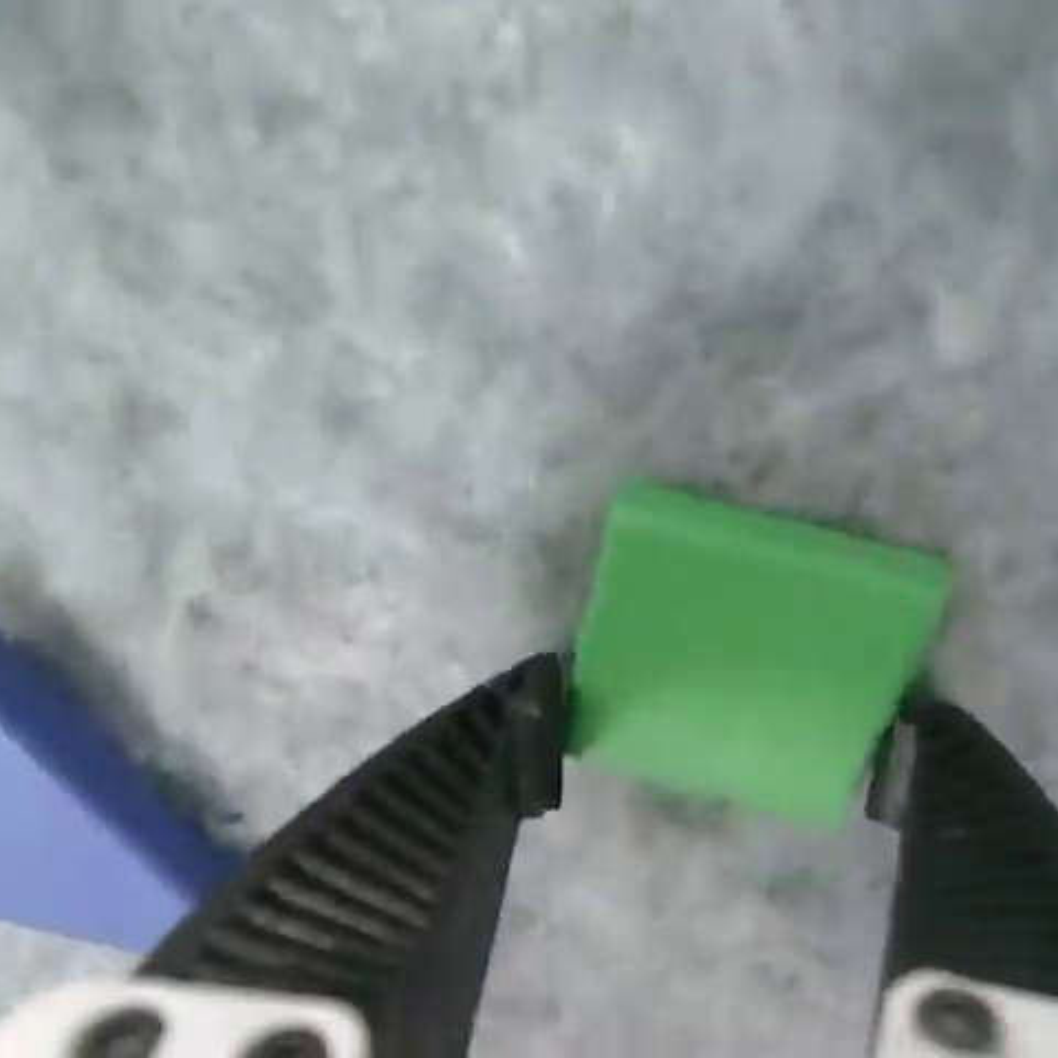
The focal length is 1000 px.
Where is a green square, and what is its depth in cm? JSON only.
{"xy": [752, 640], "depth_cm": 10.9}
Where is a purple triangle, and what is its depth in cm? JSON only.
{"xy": [51, 838], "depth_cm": 12.6}
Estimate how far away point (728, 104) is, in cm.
8.8
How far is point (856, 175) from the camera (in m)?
0.091
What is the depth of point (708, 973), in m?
0.144
